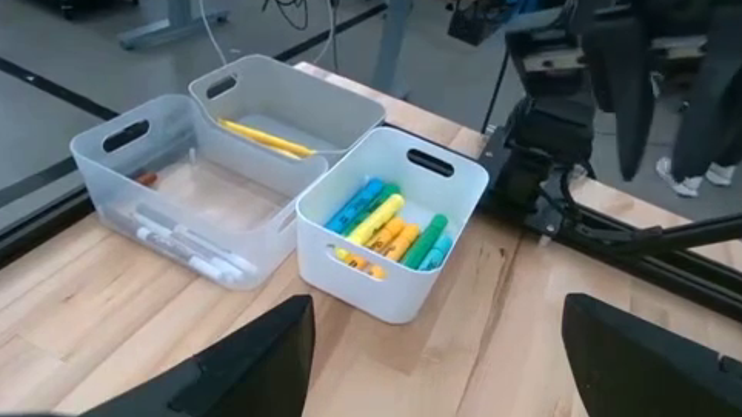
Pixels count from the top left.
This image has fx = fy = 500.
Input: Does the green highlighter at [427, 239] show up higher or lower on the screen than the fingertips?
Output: higher
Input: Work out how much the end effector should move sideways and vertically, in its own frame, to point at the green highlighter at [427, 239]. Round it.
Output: 2 cm to the right, 13 cm down
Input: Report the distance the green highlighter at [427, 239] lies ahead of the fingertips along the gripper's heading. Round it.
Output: 39 cm
